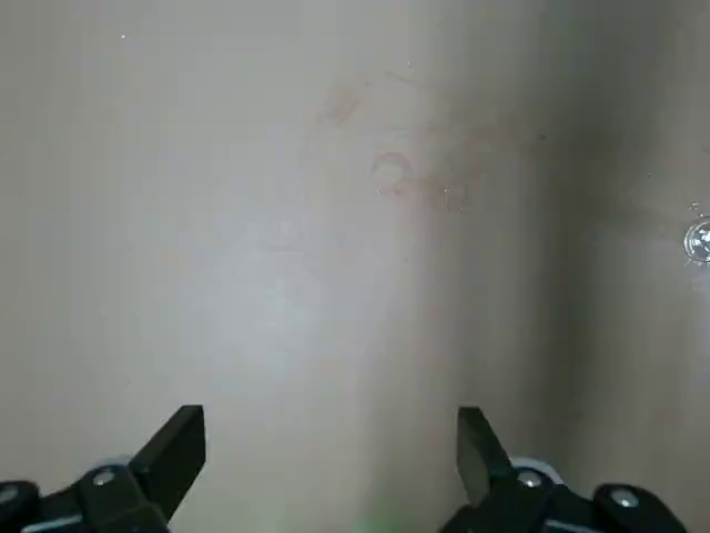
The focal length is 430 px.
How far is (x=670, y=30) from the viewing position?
0.518m

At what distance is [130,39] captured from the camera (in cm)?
53.3

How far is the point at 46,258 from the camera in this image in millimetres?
593

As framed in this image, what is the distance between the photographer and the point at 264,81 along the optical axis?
1.773 ft

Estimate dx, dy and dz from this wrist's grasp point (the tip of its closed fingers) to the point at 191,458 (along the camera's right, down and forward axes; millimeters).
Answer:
(-43, 6, -25)

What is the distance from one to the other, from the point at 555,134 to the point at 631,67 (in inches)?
4.66

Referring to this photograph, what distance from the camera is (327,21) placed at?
1.721ft

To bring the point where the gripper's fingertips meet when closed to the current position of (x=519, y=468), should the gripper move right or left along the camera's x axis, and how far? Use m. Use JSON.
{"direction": "right", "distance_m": 0.047}

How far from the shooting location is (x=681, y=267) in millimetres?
577

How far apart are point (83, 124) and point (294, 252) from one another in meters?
0.319

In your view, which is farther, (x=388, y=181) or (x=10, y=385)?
(x=10, y=385)

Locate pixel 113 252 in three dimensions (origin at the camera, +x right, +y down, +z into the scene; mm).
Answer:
(-335, -28, 590)

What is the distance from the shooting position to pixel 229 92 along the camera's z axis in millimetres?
544

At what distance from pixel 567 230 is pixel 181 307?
538 millimetres

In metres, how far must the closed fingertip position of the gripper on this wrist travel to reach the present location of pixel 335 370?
0.472

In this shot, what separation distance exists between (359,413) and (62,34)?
634 mm

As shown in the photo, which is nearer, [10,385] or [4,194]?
[4,194]

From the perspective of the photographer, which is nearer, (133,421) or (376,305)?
(376,305)

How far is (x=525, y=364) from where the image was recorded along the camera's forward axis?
0.611 m

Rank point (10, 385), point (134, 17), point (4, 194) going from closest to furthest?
1. point (134, 17)
2. point (4, 194)
3. point (10, 385)

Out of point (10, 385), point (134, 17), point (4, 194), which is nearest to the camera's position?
point (134, 17)

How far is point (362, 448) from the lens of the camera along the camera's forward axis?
2.110ft

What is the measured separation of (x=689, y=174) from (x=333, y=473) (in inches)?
25.37

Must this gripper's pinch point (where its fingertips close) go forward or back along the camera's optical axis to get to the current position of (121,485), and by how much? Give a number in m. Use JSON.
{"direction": "back", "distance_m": 0.062}

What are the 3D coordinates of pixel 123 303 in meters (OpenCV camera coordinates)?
(-0.330, 0.044, 0.605)

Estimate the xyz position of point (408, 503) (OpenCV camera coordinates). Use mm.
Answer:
(80, 357, 661)

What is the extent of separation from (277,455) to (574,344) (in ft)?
1.519
